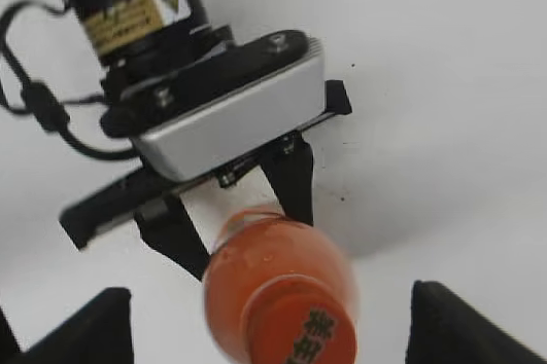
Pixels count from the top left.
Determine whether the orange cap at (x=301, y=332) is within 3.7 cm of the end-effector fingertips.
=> yep
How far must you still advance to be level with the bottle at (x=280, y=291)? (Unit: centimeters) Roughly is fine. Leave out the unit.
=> 2
